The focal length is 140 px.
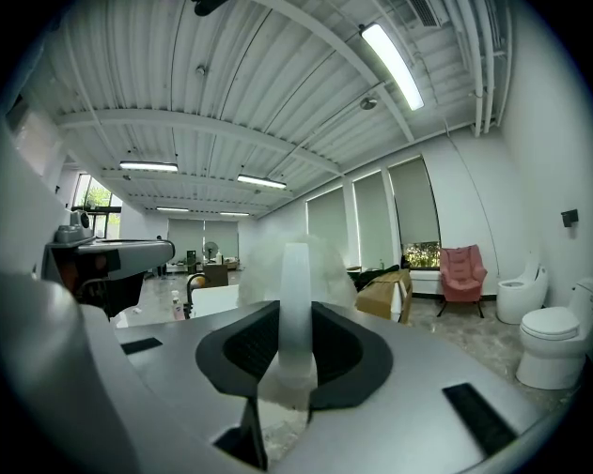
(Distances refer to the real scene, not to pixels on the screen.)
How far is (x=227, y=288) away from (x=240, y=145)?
239.8 centimetres

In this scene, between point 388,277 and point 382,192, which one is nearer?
point 388,277

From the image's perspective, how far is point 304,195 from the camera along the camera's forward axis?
4.589m

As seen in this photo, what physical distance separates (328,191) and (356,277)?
8.108 feet

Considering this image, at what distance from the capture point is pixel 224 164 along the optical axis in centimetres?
273.3

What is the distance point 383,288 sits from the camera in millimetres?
1267

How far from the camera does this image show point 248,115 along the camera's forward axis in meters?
1.593

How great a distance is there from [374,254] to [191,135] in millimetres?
4130

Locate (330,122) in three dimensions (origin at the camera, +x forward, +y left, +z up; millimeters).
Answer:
(1559, -454, 1538)

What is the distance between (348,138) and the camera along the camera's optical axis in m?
2.147

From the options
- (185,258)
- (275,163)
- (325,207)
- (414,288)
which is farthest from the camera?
(185,258)

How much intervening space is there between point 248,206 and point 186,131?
12.223 feet

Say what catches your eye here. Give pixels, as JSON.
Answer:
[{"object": "handle", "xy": [295, 287]}]

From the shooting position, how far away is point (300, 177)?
3710 mm

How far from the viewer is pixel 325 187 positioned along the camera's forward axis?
383.1 cm

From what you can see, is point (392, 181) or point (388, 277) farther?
point (392, 181)

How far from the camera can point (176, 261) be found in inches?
180.41

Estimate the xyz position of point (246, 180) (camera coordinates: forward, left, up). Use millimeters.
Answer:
(2875, 1089, 1228)
